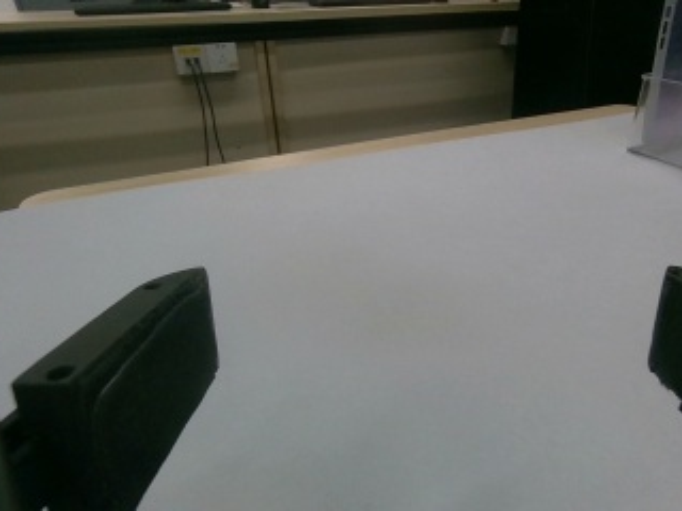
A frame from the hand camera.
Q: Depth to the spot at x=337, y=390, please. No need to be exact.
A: 21 centimeters or so.
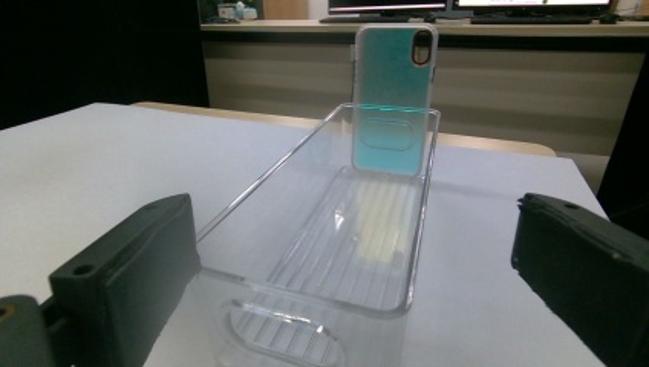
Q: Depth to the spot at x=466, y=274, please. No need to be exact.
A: 23 centimeters or so.
